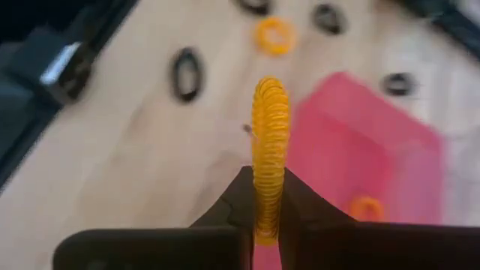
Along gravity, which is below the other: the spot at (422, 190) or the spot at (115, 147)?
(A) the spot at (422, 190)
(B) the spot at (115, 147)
B
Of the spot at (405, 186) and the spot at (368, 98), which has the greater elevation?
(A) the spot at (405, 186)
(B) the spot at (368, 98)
B
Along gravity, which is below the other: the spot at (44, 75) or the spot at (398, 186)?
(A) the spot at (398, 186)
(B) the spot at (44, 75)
A
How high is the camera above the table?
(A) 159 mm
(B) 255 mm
B
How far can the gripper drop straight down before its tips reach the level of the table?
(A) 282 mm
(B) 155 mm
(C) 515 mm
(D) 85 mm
B
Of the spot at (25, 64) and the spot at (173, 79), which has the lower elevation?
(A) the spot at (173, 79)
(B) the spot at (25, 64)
A
